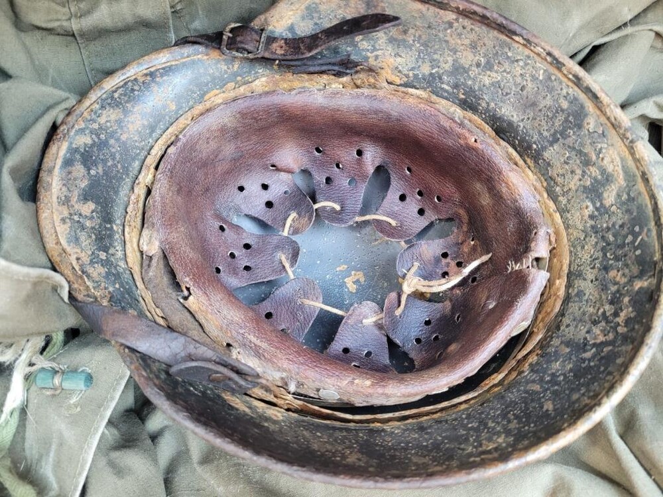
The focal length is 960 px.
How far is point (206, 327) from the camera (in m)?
0.472
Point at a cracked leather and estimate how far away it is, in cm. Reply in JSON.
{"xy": [340, 175], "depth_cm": 54.2}
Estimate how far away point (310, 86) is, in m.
0.514
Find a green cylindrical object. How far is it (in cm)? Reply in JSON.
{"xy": [65, 381], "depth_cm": 52.1}
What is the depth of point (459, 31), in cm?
50.2
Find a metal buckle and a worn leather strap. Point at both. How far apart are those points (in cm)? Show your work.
Metal buckle: at (239, 54), depth ≈ 49.6 cm
Worn leather strap: at (288, 47), depth ≈ 49.7 cm
Gap across the image ≈ 2.6 cm
Depth gap = 49.7 - 49.6 = 0.1 cm
Straight-line distance = sqrt(gap across the image^2 + depth gap^2) = sqrt(2.6^2 + 0.1^2) = 2.6 cm
